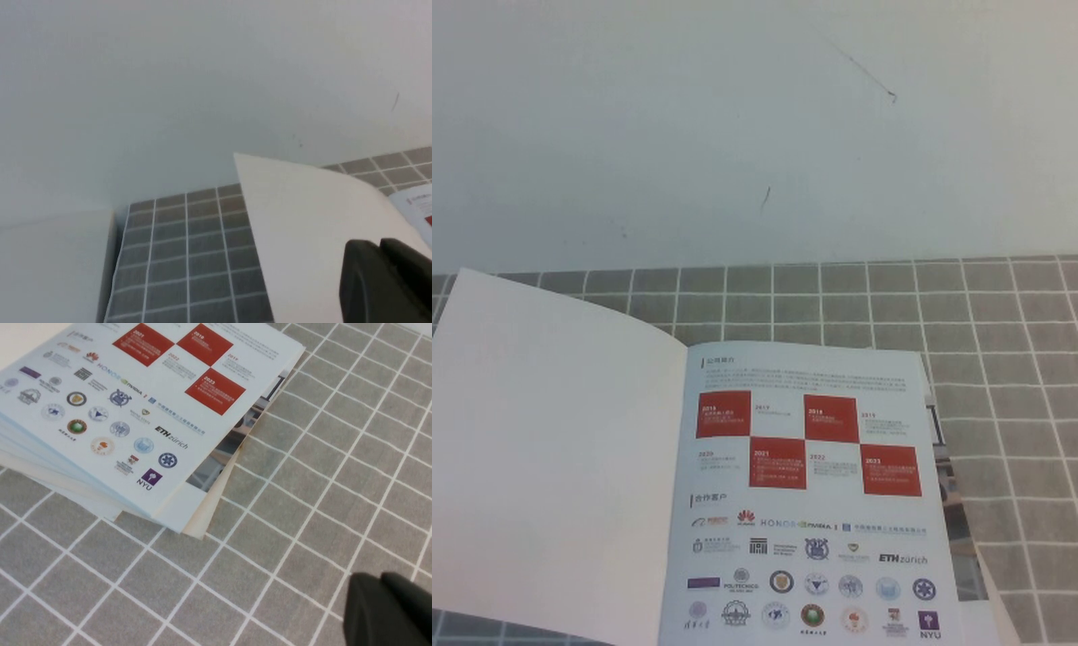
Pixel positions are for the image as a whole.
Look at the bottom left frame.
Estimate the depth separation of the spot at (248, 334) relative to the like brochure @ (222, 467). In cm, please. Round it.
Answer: 10cm farther.
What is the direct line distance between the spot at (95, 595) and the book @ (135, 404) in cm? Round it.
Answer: About 18cm.
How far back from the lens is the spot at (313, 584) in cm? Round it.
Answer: 33cm.
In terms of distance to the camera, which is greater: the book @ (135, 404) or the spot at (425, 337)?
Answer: It's the spot at (425, 337).
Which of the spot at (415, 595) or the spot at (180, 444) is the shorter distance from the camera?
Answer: The spot at (415, 595) is closer.
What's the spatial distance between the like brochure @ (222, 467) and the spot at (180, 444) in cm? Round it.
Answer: Looks like 5cm.
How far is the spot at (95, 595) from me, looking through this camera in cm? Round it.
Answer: Around 30cm.
